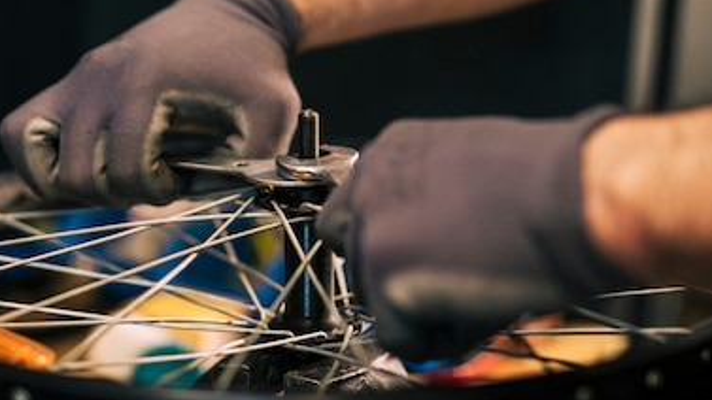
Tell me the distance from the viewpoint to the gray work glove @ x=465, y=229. 1.009 m
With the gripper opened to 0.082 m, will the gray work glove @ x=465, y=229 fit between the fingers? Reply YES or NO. NO
